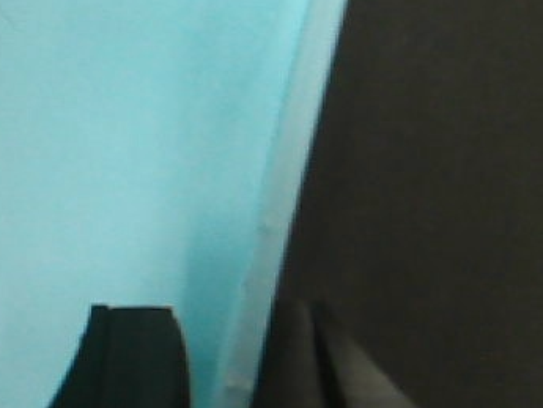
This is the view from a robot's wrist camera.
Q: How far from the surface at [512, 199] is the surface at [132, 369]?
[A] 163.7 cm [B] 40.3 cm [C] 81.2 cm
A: [B]
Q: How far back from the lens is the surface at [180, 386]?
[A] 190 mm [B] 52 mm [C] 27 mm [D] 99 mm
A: [D]
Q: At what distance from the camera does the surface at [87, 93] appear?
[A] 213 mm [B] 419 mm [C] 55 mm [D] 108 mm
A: [A]
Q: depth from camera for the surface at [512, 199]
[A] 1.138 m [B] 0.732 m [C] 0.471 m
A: [C]
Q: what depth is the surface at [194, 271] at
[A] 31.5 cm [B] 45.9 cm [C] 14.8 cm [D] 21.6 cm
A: [D]
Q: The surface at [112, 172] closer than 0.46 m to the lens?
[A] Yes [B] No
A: [A]
